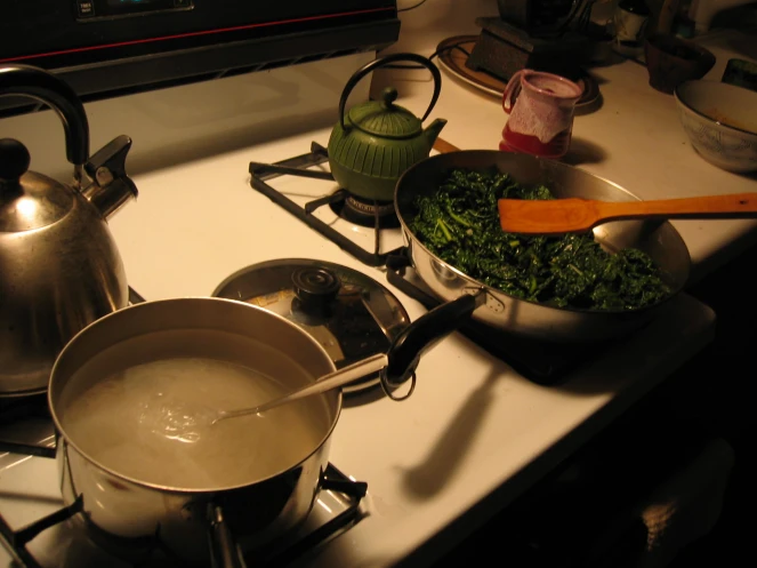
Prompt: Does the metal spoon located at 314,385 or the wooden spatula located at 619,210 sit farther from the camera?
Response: wooden spatula

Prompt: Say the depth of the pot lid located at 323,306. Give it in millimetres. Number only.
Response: 938

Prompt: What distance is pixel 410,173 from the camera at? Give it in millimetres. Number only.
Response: 1090

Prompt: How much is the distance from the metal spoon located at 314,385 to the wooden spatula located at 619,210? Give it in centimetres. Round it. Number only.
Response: 45

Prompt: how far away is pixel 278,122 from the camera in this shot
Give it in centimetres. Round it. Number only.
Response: 128

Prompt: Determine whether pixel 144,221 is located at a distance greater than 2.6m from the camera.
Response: No

